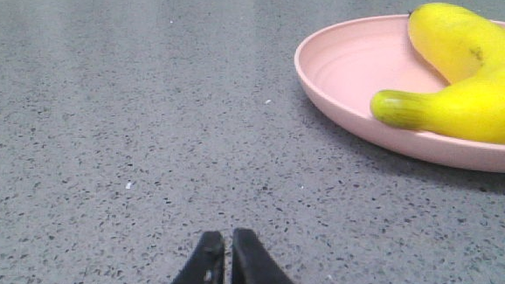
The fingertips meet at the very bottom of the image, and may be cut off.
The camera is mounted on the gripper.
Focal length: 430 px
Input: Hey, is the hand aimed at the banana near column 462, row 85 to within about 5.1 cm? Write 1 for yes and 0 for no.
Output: 0
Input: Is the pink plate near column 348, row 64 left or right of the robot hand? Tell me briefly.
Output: Easy: right.
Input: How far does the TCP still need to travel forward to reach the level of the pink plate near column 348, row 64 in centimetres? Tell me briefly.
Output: About 23.1 cm along the axis.
